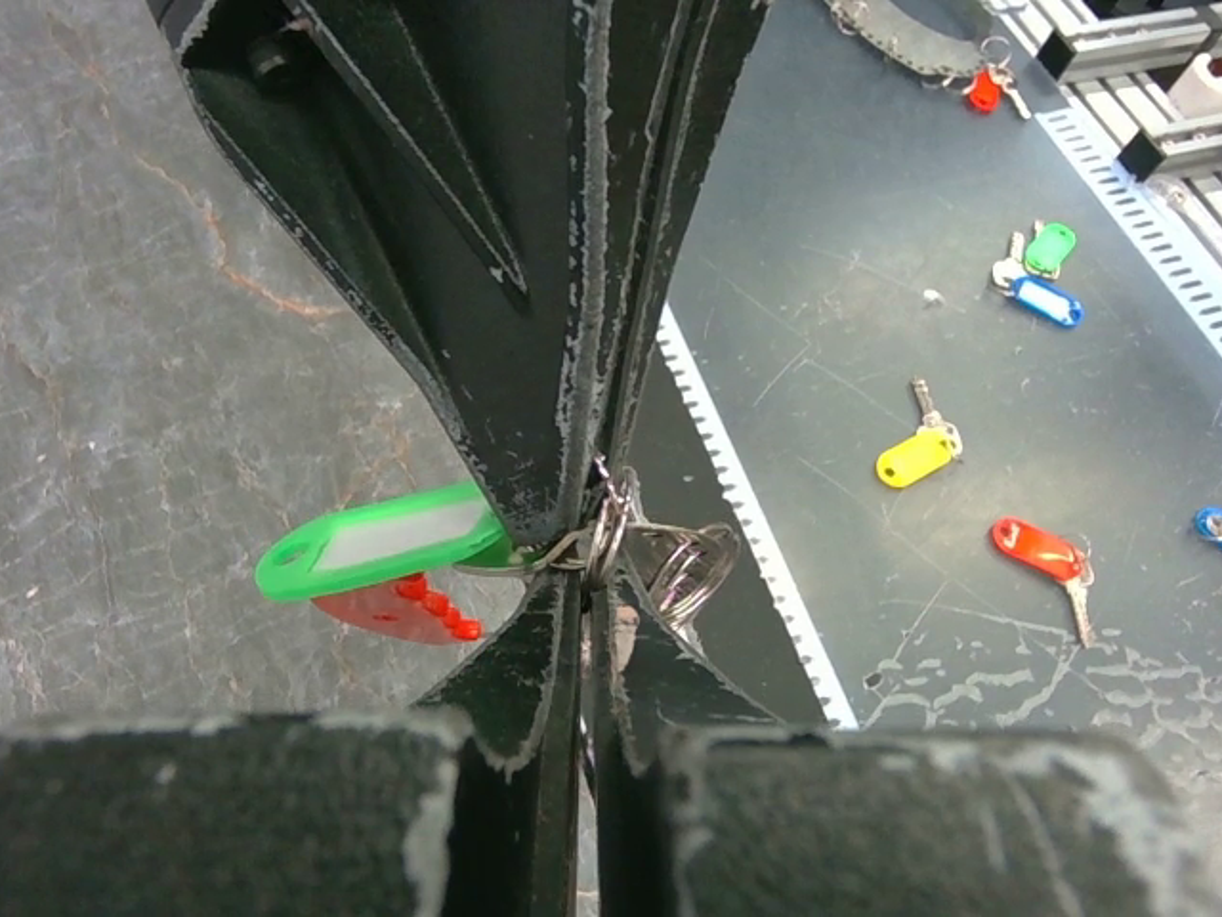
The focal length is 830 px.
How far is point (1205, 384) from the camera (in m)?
0.51
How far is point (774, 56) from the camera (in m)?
0.62
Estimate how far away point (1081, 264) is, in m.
0.55
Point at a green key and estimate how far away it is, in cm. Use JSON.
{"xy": [1053, 243], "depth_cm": 54.6}
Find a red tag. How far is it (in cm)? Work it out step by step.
Position in the image: (1026, 543)
Edge pixels: (993, 525), (1081, 571)
Span in pixels = sqrt((1081 - 993)^2 + (571 - 525)^2) = 99 px
True span: about 5.0 cm
Distance = focal length * true span / span in pixels = 830 * 5.0 / 99 = 41.9 cm
